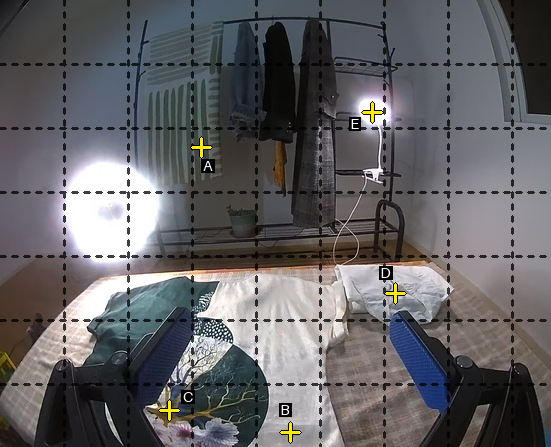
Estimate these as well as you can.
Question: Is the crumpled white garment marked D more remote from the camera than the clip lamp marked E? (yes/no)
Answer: No

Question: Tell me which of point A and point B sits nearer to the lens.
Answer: point B

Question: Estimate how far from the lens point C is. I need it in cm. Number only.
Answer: 24.4

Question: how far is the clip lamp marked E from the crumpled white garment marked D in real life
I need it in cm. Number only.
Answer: 75.1

